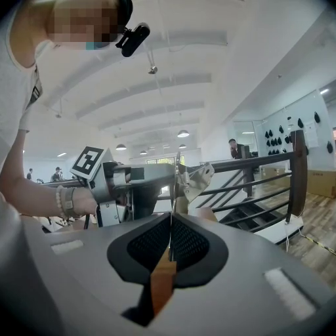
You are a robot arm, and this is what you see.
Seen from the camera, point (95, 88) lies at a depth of 2.31 metres.
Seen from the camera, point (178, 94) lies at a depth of 3.16 metres.
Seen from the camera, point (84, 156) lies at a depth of 0.15 metres.
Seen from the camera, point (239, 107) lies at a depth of 1.68 metres.
